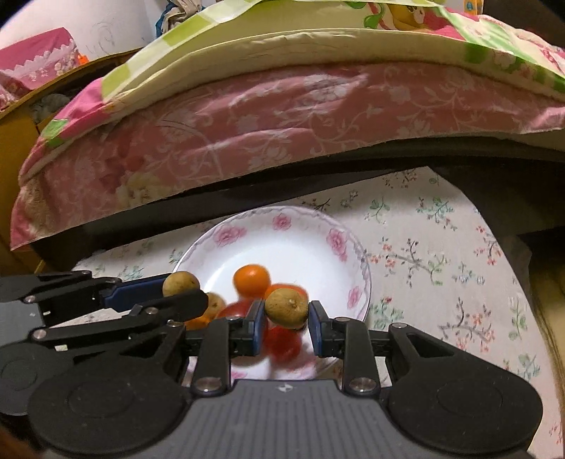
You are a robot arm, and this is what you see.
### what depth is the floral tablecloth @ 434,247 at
~9.2 in

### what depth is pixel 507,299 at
~6.9 in

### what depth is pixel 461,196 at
~10.3 in

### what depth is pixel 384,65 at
~8.4 in

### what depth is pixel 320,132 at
~9.7 in

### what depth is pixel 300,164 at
~10.9 in

